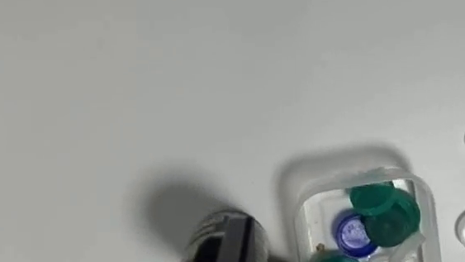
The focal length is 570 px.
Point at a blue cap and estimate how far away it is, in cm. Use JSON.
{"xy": [358, 245], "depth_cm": 50.7}
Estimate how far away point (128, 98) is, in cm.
47.8
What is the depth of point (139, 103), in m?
0.480
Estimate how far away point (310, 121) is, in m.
0.488
